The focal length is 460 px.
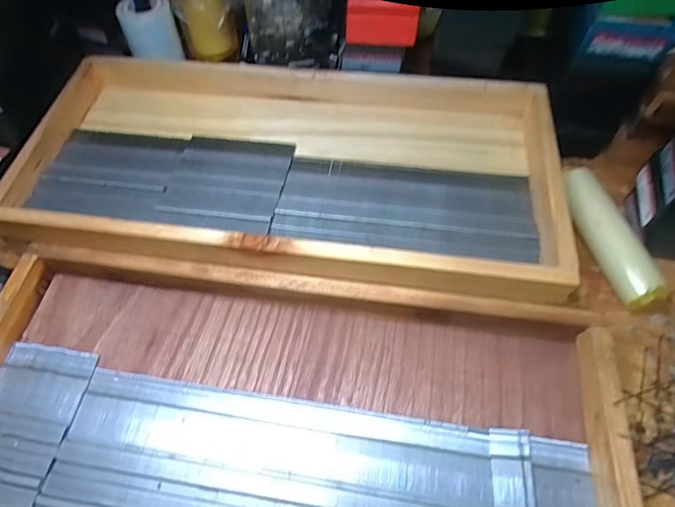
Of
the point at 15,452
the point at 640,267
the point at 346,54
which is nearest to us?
the point at 15,452

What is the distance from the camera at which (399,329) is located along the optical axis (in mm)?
347

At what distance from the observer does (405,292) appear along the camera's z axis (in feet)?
1.088

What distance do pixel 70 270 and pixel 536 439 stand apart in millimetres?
368

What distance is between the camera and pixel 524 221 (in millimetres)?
358

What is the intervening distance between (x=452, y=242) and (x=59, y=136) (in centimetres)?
35.0

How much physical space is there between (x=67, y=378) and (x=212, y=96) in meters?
0.275

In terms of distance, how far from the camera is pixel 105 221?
320 millimetres

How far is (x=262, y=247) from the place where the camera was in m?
0.316

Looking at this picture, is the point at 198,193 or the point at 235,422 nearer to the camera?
the point at 235,422

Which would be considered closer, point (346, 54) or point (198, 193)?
point (198, 193)

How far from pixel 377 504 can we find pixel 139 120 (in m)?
0.376

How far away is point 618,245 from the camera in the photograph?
1.186ft

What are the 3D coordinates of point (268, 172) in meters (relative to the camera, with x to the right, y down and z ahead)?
(-0.059, -0.068, 0.383)

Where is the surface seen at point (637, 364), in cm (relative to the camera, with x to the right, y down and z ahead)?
(21.2, 7.9, 33.7)

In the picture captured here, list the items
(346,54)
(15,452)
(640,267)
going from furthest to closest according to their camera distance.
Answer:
(346,54), (640,267), (15,452)

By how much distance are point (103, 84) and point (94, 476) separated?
1.147 ft

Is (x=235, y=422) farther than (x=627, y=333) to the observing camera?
No

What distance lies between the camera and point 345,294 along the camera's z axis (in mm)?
334

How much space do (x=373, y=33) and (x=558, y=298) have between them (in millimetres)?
259

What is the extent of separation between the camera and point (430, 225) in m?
0.350

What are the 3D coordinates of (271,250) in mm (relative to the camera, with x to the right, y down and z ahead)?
(-46, -2, 316)

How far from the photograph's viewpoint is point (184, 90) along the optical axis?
17.01 inches
